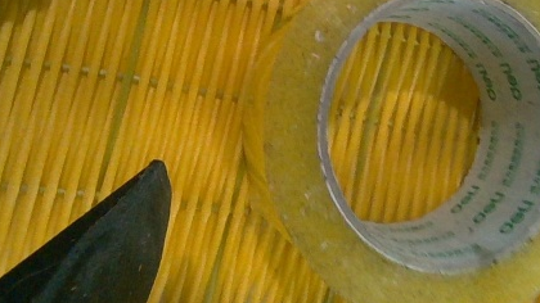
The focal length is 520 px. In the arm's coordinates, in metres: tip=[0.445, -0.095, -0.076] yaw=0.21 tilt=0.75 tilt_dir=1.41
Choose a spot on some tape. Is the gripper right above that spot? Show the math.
Tape: at (287, 145)
Spot straight below the gripper: (314, 177)
Offset right in the picture ≈ -0.007 m
Offset up in the picture ≈ 0.009 m
Picture right, in the arm's axes = (cos(yaw), sin(yaw)) = (cos(0.21), sin(0.21)) = (0.978, 0.208)
Picture up, in the arm's axes = (-sin(yaw), cos(yaw)) = (-0.208, 0.978)
Move = offset right × picture right + offset up × picture up = -0.007 × (0.978, 0.208) + 0.009 × (-0.208, 0.978) = (-0.009, 0.007) m
New position = tip + move = (0.445, -0.095) + (-0.009, 0.007) = (0.436, -0.088) m
Length of the move = √((-0.009)² + 0.007²) = 0.011 m
Lined up (within 0.02 m)? 0.011 < 0.02, so yes
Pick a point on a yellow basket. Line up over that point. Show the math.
Yellow basket: at (68, 94)
Spot straight below the gripper: (314, 177)
Offset right in the picture ≈ -0.065 m
Offset up in the picture ≈ 0.024 m
Picture right, in the arm's axes = (cos(yaw), sin(yaw)) = (cos(0.21), sin(0.21)) = (0.978, 0.208)
Picture up, in the arm's axes = (-sin(yaw), cos(yaw)) = (-0.208, 0.978)
Move = offset right × picture right + offset up × picture up = -0.065 × (0.978, 0.208) + 0.024 × (-0.208, 0.978) = (-0.069, 0.010) m
New position = tip + move = (0.445, -0.095) + (-0.069, 0.010) = (0.376, -0.085) m
Length of the move = √((-0.069)² + 0.010²) = 0.070 m
Lined up already (within 0.02 m)? 0.070 ≥ 0.02, so no
